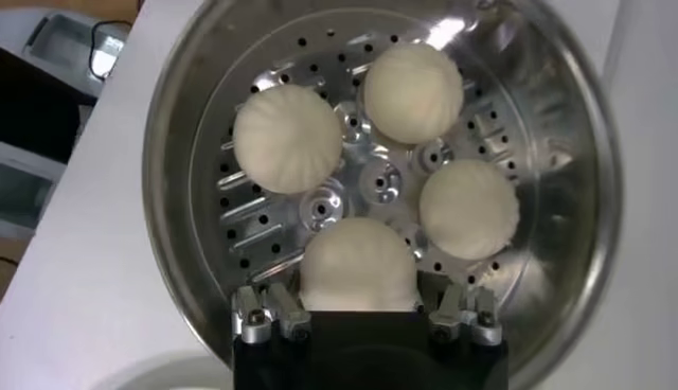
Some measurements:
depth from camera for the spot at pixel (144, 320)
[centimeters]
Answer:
Around 36.7 cm
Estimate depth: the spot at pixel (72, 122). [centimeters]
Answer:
Around 80.2 cm
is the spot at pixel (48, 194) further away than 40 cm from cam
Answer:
Yes
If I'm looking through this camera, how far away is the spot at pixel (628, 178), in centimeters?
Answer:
Around 42.8 cm
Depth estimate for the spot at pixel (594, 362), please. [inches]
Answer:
Around 16.1 in
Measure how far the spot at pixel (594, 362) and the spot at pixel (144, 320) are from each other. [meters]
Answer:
Around 0.510 m
